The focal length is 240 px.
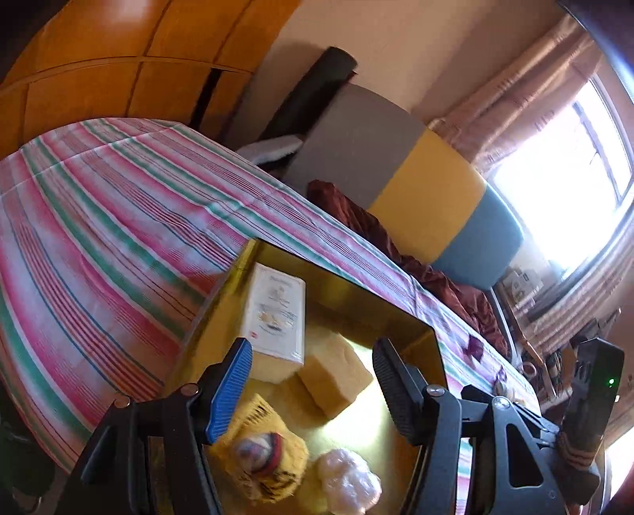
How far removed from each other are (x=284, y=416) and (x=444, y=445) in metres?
0.172

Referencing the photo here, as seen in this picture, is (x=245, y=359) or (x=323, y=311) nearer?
(x=245, y=359)

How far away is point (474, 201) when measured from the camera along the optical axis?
2.761ft

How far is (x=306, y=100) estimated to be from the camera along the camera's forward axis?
83.8 centimetres

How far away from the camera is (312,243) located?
1.283ft

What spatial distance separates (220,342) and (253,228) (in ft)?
0.621

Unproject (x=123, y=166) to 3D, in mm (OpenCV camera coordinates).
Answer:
(-312, -183, 283)

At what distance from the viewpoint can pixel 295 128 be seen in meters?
0.900

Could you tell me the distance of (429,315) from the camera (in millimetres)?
439

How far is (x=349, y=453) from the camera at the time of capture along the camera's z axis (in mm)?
161

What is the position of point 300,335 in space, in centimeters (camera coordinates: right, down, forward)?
(-0.8, 4.8, 19.4)

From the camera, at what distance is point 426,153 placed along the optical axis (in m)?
0.811

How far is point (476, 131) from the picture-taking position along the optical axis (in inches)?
29.72

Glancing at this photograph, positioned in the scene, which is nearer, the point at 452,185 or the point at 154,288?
the point at 154,288

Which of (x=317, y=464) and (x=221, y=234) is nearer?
(x=317, y=464)

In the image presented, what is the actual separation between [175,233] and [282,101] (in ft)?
3.675

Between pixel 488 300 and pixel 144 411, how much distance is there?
1304 mm
